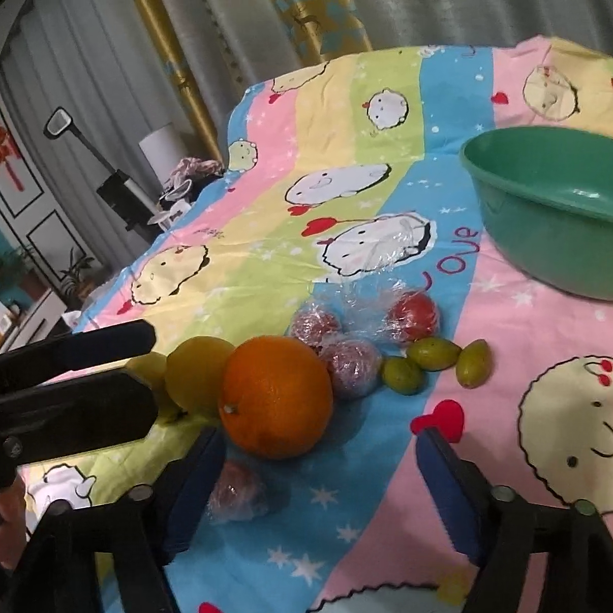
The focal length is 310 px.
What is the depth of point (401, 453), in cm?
14.5
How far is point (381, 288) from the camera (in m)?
0.230
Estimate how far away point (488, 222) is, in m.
0.195
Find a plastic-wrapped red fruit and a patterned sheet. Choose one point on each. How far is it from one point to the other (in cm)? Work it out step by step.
Plastic-wrapped red fruit: at (351, 359), depth ≈ 16.3 cm
Patterned sheet: at (337, 148), depth ≈ 48.7 cm
Offset in the image plane ≈ 36.8 cm
Depth offset = 48.7 - 16.3 = 32.4 cm
Distance = √(offset in the image plane² + depth offset²) = √(36.8² + 32.4²) = 49.0 cm
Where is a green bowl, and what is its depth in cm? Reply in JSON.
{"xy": [555, 230], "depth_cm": 12.8}
